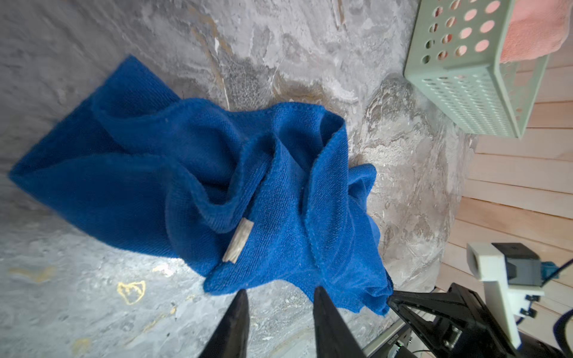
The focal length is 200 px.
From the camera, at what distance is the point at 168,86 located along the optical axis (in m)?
0.109

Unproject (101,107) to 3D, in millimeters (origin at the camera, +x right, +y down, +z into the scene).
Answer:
(-80, -32, 89)

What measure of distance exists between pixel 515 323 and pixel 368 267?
0.549 ft

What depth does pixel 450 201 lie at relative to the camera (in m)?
0.490

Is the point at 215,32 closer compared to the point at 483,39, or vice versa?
the point at 215,32

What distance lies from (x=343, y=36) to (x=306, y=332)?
293 mm

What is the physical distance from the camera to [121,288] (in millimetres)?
117

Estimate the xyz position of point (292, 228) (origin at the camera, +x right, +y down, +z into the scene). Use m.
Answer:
(0.008, 0.027, 0.130)

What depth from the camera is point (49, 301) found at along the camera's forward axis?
0.099m

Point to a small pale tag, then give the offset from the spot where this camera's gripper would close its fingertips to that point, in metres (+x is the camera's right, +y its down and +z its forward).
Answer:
(236, 245), offset (-0.024, -0.020, 0.017)

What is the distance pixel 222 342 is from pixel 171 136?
0.088 m

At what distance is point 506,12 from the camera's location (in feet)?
0.547

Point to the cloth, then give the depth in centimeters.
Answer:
(216, 173), 11.7 centimeters

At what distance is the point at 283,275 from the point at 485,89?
0.277 m

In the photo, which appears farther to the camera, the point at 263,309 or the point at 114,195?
the point at 263,309

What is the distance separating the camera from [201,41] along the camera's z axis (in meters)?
0.114

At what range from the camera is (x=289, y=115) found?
0.148 metres

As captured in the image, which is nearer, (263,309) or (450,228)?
(263,309)

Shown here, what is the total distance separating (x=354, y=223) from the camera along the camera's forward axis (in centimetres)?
18.6
